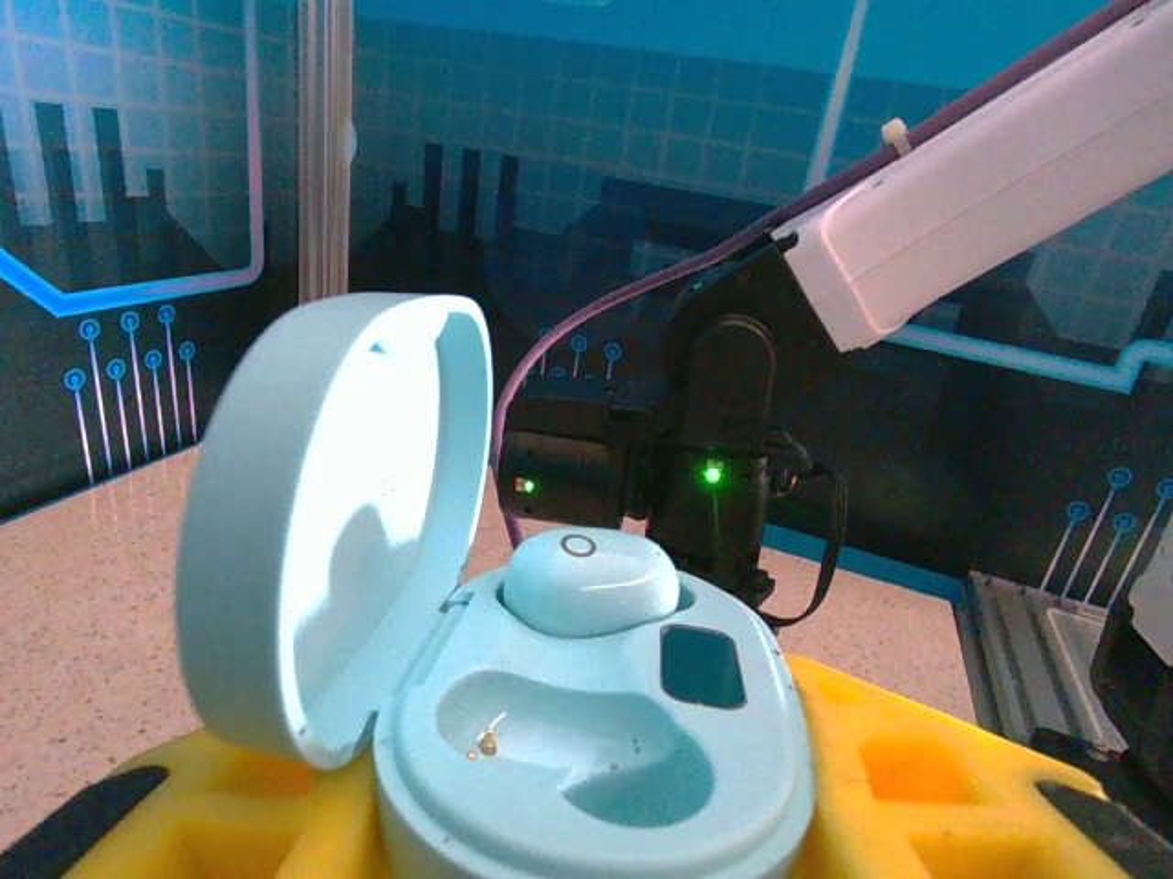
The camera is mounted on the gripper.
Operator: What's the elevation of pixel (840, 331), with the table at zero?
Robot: 27.0 cm
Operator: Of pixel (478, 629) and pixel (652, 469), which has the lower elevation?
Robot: Pixel (652, 469)
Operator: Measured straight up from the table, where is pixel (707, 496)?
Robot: 18.6 cm
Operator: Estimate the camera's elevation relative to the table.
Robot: 32.6 cm
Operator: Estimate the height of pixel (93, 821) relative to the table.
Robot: 27.2 cm
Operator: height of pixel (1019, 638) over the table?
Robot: 0.0 cm
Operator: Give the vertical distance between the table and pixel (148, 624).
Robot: 0.0 cm
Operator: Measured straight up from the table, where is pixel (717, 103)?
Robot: 36.8 cm
